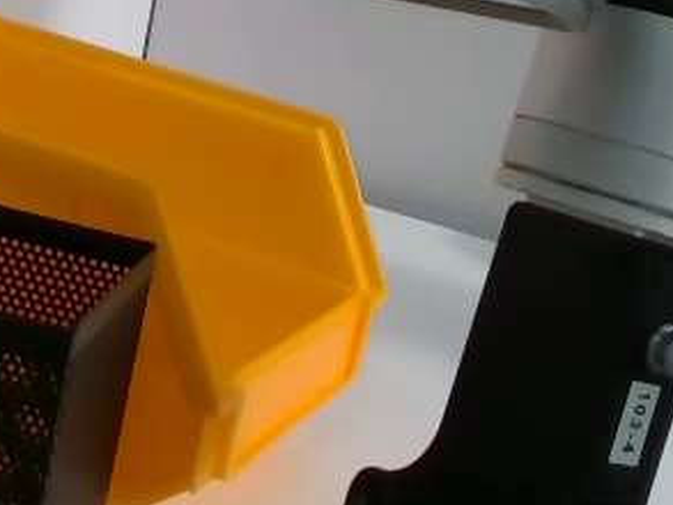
Camera distance of the trash can located at [56, 120]? No need to be exact.
56 cm
is the surface at [70, 203] more distant from the lens than the surface at [412, 251]
(Y/N)
N
What's the depth to the surface at [42, 428]? No need to be exact.
34 cm
Of the surface at [442, 469] and the surface at [405, 361], which one is farther from the camera?
the surface at [405, 361]
Tell me the distance from the viewpoint to the surface at [88, 12]. No need to be exact.
81 cm
How far is the surface at [5, 58] from where the picture was taken? No need to be exact.
56 cm
The surface at [42, 428] is how far from the surface at [405, 361]? No need to be exact.
31 cm
how far is it the surface at [5, 58] to the trash can located at [56, 120]
No need to be exact.
3 cm
